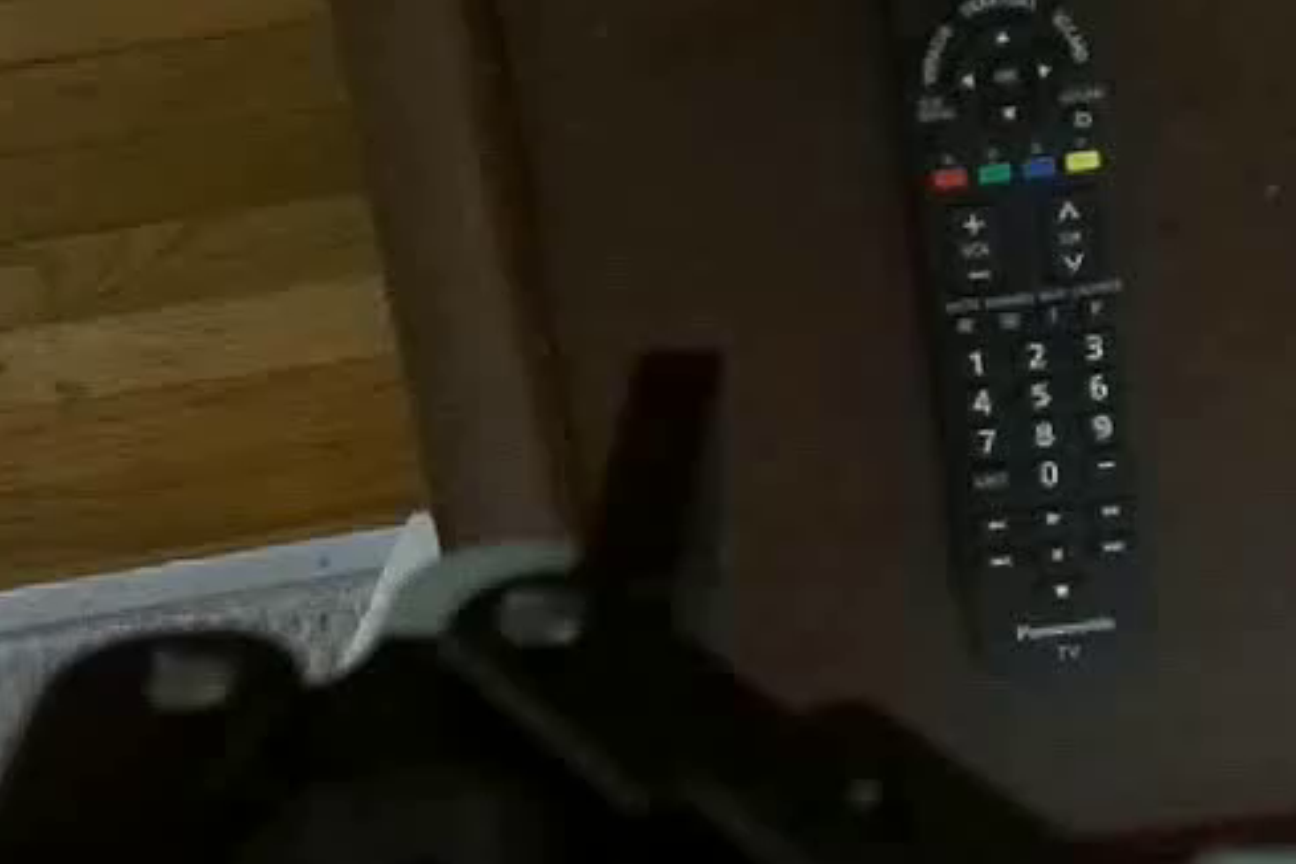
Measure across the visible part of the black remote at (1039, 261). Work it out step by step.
True size ≈ 4.6 cm
Edges: (927, 272), (1114, 254)
Apparent size = √((1114 − 927)² + (272 − 254)²) = 188 px
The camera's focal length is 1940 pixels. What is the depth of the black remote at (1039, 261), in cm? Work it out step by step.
Distance from the camera = focal length × true size ÷ apparent size = 1940 × 4.6 ÷ 188 = 47.5 cm
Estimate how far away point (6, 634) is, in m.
1.234
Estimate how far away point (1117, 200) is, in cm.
47.0
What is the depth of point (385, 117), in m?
0.455
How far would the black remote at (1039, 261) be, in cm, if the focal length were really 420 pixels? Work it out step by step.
Distance from the camera = focal length × true size ÷ apparent size = 420 × 4.6 ÷ 188 = 10.3 cm
